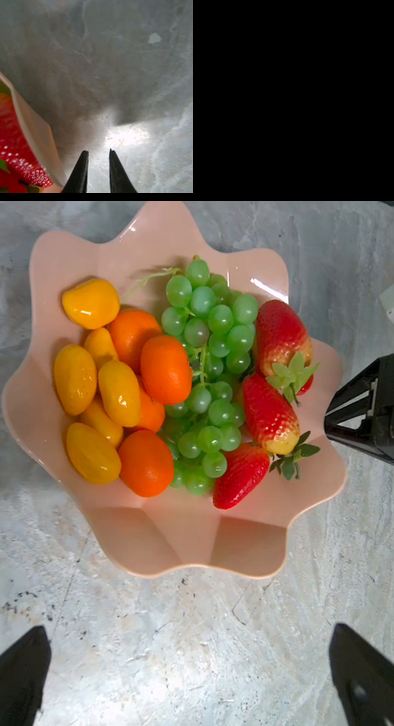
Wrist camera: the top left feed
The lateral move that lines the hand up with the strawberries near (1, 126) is 6.6 cm left.
